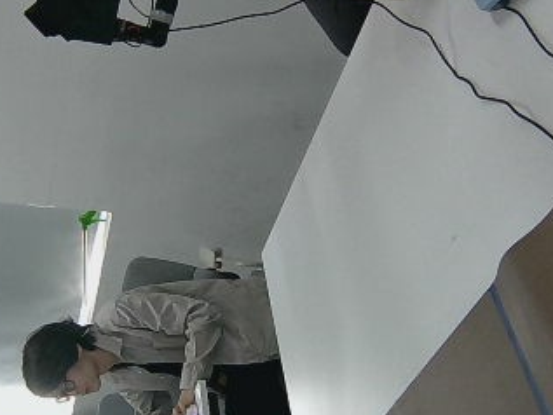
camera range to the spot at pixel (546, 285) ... 73 centimeters
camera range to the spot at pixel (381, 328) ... 124 centimeters
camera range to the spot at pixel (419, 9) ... 122 centimeters
